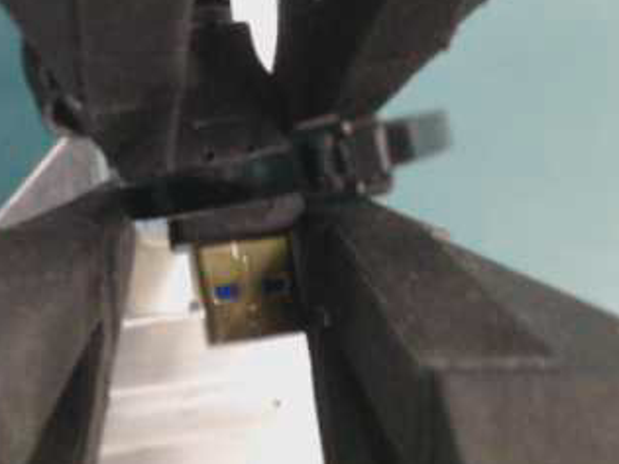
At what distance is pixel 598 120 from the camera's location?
230mm

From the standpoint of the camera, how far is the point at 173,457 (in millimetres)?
181

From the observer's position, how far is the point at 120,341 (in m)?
0.178

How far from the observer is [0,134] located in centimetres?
20.1

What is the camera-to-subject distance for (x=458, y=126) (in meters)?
0.223

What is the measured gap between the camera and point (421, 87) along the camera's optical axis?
0.221 metres

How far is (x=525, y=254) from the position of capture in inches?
5.25

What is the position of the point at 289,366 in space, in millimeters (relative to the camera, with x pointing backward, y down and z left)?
(-186, 20, 3)

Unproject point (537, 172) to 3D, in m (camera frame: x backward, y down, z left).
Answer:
(-0.227, -0.011, -0.040)

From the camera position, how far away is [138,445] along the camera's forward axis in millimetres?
181

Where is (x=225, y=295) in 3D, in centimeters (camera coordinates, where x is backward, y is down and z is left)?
(-13.3, 0.7, 0.9)

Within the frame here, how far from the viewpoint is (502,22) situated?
226 millimetres
